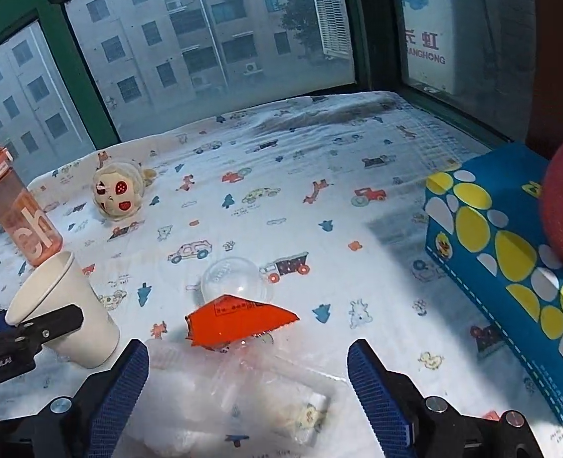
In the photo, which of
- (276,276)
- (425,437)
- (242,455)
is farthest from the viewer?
(276,276)

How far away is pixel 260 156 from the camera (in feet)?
1.588

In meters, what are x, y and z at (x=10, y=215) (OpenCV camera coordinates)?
(-0.392, -0.034, 0.319)

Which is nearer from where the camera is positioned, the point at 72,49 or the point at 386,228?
the point at 386,228

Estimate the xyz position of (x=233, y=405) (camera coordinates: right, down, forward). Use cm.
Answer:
(-3.3, 13.0, 19.8)

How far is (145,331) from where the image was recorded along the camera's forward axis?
0.263 metres

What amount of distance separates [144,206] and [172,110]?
26.1 centimetres

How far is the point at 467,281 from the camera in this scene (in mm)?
227

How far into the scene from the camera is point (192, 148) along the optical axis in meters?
0.564

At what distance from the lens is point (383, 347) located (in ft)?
0.708

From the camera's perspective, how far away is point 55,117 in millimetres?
481

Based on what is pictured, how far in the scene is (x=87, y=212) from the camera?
0.473 metres

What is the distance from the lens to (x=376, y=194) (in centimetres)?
36.1

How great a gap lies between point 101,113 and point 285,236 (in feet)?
1.556

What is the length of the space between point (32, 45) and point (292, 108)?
1.836 ft

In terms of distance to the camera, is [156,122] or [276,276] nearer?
[276,276]

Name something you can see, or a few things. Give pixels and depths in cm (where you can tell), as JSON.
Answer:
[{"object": "clear plastic dome lid", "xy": [237, 280]}, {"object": "clear plastic bag", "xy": [237, 397]}, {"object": "cup", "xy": [89, 338], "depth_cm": 18.9}, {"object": "blue tissue box", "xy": [546, 283]}]

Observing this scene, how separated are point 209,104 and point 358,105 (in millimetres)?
306
